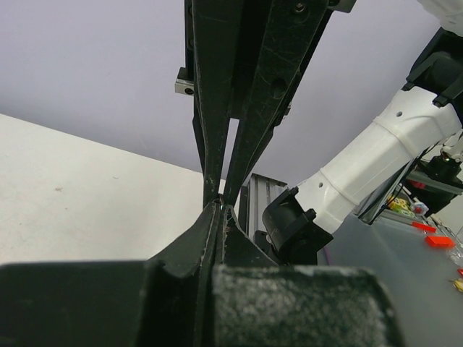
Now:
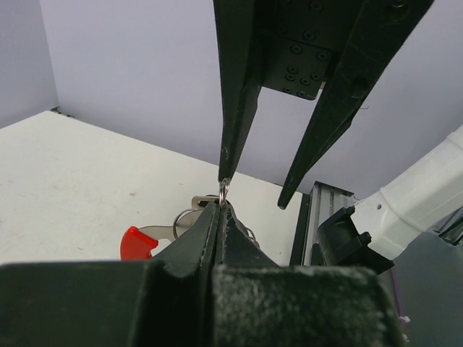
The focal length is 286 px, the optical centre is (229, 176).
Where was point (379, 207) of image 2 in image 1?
[321, 185]
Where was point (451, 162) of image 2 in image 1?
[378, 141]
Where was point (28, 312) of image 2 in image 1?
on the gripper
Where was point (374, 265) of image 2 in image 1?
[317, 240]
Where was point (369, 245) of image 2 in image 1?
[314, 220]
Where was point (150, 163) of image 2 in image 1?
[77, 156]
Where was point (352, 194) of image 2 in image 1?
[285, 184]
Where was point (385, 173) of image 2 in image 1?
[313, 164]
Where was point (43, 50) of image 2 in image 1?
out of view
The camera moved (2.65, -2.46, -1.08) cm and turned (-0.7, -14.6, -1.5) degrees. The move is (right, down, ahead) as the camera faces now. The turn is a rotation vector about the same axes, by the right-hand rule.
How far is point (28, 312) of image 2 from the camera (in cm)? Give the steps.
Match in image 1: it moves with the camera, so can't triangulate
Depth ≈ 3.0 cm
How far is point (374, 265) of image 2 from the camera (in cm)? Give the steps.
Match in image 1: (317, 240)
Lens distortion: small
Without the rotation = (317, 240) rotated by (0.7, 14.6, 1.5) degrees = (403, 247)
Parallax in x = 403 − 374 = 29 px
Pixels from centre = 403 − 229 = 174 px
Depth = (focal length × move right − pixels from centre × move ahead) / parallax = (286 × 2.65 − 174 × (-1.08)) / 29 = (757.9 − (-187.92)) / 29 = 945.82 / 29 = 32.6 cm
